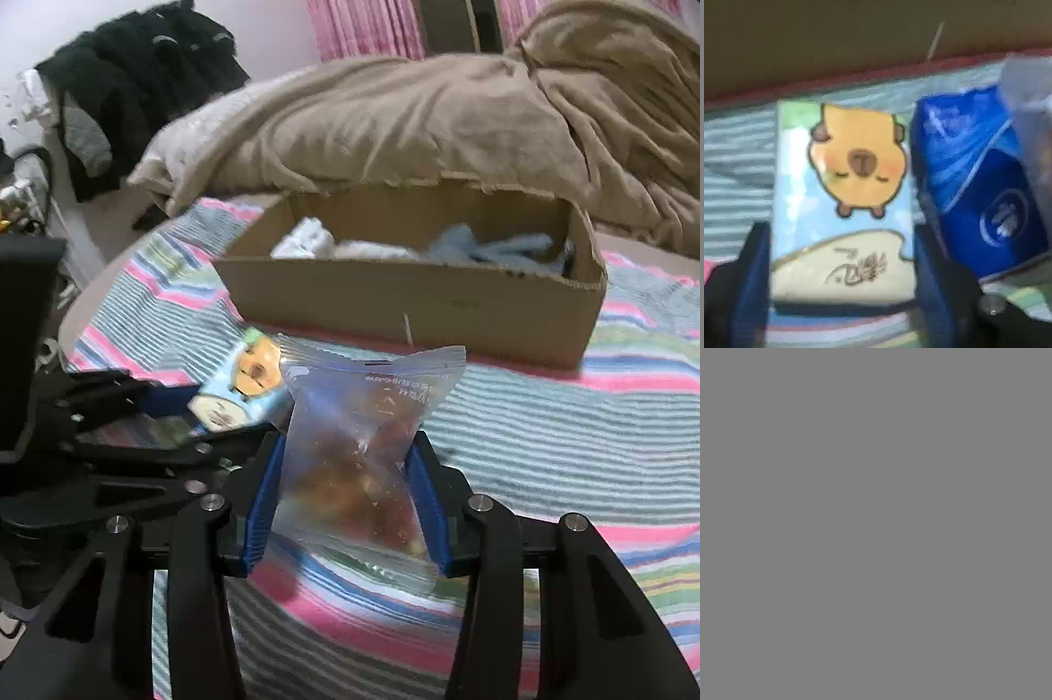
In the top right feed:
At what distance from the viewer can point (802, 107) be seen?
0.113m

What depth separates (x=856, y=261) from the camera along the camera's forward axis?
0.104 m

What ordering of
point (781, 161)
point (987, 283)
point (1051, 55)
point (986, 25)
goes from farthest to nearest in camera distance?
point (1051, 55)
point (986, 25)
point (987, 283)
point (781, 161)

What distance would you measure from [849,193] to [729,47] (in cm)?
7.7

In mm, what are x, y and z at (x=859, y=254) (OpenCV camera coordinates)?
(-5, 23, 105)

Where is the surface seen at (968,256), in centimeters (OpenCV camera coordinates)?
(3.3, 3.0, 12.8)

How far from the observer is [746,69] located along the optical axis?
145 mm

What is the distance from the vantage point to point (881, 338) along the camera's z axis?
109 millimetres

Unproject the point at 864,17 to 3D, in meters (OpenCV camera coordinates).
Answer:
(-0.005, -0.065, 0.144)

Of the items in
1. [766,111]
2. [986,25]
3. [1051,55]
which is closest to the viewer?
[766,111]

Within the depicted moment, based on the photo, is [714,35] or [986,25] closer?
[714,35]

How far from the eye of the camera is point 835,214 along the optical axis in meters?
0.106

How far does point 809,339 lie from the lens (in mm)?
107

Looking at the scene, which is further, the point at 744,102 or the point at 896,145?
the point at 744,102

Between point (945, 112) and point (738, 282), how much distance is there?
0.094m

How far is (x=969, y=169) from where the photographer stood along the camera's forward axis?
13.1cm

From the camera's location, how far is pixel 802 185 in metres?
0.106

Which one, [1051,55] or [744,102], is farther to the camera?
[1051,55]

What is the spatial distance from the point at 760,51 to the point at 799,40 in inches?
0.66

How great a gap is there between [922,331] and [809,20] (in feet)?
0.394

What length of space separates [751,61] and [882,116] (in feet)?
0.209

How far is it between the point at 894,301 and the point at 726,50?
11.1 centimetres

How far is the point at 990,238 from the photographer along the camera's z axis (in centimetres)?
12.9
